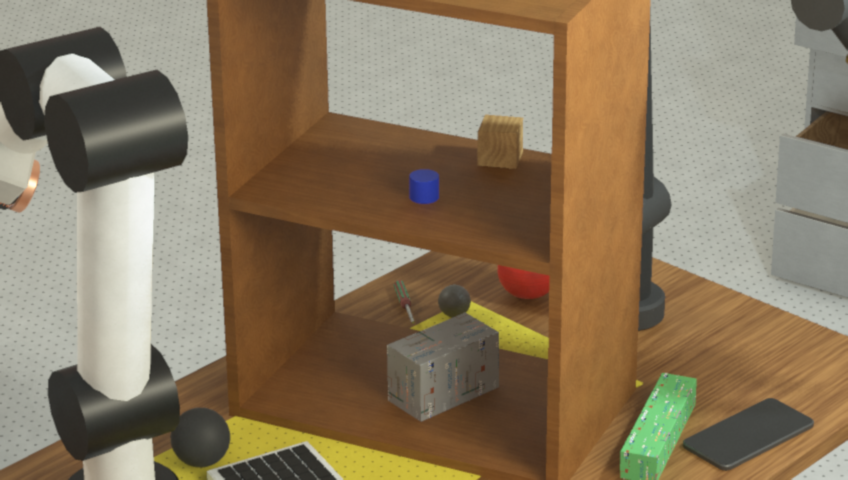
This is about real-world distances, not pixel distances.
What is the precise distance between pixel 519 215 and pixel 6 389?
1.904 m

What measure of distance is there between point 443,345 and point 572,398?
0.208 metres

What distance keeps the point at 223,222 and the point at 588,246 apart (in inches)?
16.93

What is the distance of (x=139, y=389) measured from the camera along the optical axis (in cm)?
261.9

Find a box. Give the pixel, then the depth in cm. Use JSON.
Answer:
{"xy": [443, 366], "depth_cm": 286.3}

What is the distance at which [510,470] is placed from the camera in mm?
2779

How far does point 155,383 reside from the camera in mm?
2634

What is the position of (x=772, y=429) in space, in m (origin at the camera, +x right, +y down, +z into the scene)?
(0.415, 0.226, 2.864)

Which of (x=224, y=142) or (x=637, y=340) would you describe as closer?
(x=224, y=142)

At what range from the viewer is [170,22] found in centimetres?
592.1

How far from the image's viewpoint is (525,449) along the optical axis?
9.245 ft

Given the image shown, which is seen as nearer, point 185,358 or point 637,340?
point 637,340

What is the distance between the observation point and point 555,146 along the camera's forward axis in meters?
2.555

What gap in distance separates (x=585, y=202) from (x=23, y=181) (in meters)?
0.633

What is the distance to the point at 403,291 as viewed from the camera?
3.157 metres

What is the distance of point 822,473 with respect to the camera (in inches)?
162.30

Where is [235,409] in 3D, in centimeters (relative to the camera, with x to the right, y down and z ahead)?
(-22.8, 20.5, 290.9)

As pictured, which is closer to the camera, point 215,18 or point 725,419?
point 215,18
